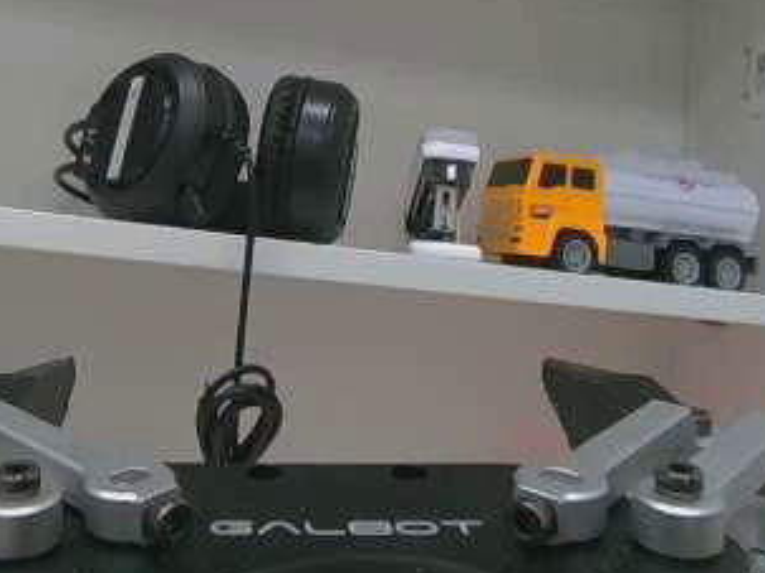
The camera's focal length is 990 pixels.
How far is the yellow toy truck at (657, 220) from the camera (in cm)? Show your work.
Real size: about 20.3 cm
Endpoints: (483, 203), (757, 231)
Size in the image = sqrt((757 - 483)^2 + (231 - 203)^2) = 275 px
Distance from the camera = focal length * real size / size in the image = 990 * 20.3 / 275 = 73.1 cm
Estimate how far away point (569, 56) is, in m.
0.846
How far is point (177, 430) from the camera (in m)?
0.723
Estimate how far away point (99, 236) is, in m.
0.478
